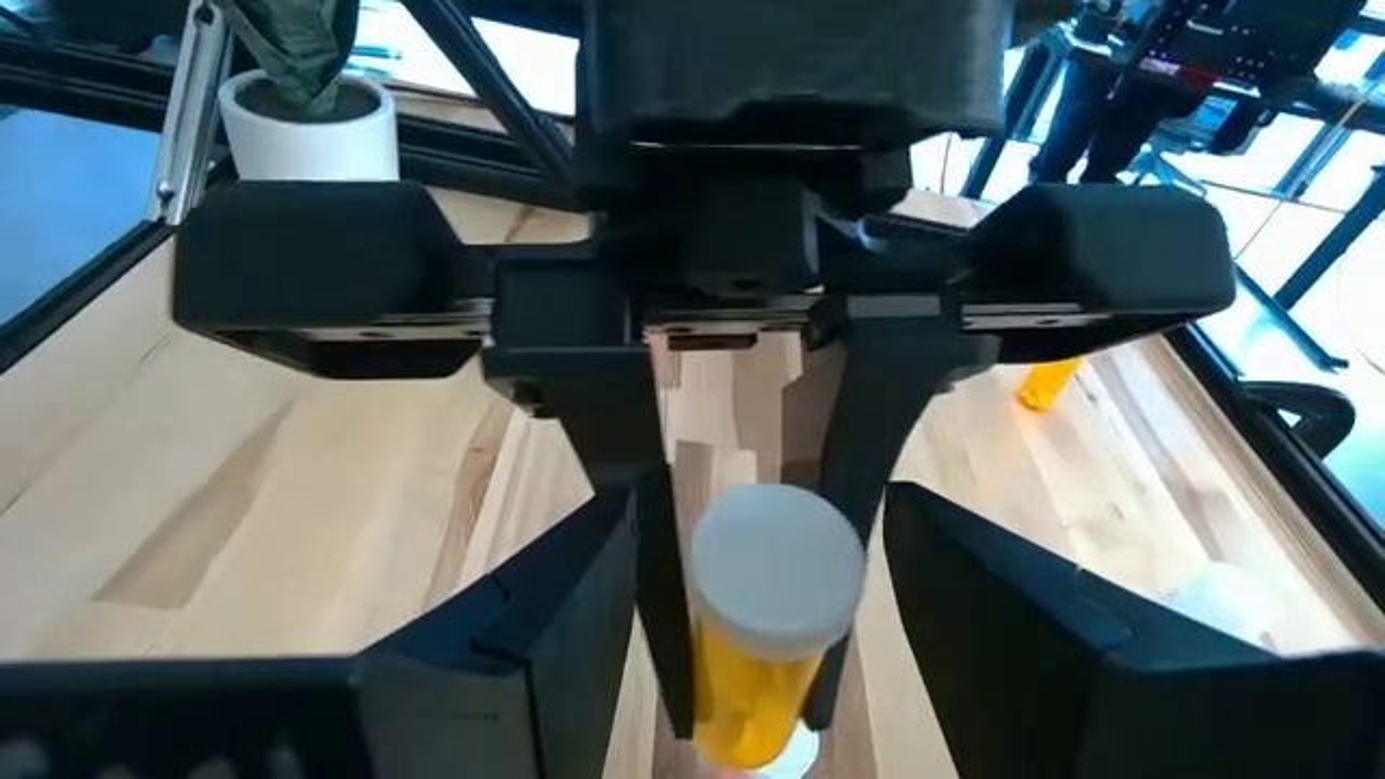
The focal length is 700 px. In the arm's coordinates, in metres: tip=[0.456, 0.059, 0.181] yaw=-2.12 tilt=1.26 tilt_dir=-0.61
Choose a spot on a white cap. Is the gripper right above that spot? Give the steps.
White cap: at (771, 559)
Going straight down, the gripper lands at: (767, 528)
Error right in the image ≈ 0.001 m
Error up in the image ≈ -0.005 m
Image right, in the arm's axes = (cos(yaw), sin(yaw)) = (cos(-2.12), sin(-2.12)) = (-0.522, -0.853)
Image up, in the arm's axes = (-sin(yaw), cos(yaw)) = (0.853, -0.522)
Move = error right × image right + error up × image up = 0.001 × (-0.522, -0.853) + (-0.005) × (0.853, -0.522) = (-0.005, 0.002) m
Goal = tip + move = (0.456, 0.059) + (-0.005, 0.002) = (0.451, 0.061) m
Length of the move = √((-0.005)² + 0.002²) = 0.005 m
Lined up (within 0.02 m)? 0.005 < 0.02, so yes
